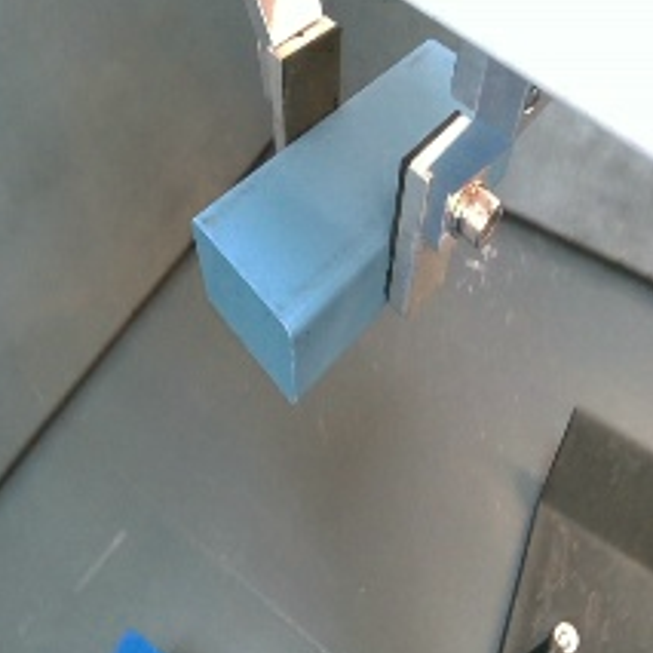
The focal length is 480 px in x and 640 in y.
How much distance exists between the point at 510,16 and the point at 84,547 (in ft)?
0.848

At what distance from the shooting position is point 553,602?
0.223 metres

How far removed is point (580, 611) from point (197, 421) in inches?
8.18

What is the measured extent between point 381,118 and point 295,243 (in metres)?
0.051

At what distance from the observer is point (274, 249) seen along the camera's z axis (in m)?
0.129

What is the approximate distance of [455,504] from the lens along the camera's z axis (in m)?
0.252

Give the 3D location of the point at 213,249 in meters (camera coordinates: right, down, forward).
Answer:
(-0.031, -0.016, 0.132)

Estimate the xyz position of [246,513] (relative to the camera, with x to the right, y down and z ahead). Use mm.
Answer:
(-42, 73, 250)

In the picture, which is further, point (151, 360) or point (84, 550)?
point (151, 360)

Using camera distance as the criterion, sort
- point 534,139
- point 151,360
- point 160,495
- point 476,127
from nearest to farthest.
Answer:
point 476,127
point 160,495
point 151,360
point 534,139

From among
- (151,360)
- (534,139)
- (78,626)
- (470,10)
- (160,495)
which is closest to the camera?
(470,10)

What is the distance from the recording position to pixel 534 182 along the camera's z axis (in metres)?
0.332

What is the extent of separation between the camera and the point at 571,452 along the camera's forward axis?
0.776 ft

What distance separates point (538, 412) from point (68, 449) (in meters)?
0.268

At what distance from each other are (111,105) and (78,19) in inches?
1.60

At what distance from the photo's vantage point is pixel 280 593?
0.763 feet

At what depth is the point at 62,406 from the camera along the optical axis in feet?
0.920

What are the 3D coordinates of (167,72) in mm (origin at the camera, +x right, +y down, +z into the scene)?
(-108, -130, 324)

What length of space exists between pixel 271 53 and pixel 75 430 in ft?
0.703

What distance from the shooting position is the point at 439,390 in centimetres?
28.3

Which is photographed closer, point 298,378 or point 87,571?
point 298,378

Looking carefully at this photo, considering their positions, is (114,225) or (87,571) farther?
(114,225)

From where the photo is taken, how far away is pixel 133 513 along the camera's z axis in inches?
9.88
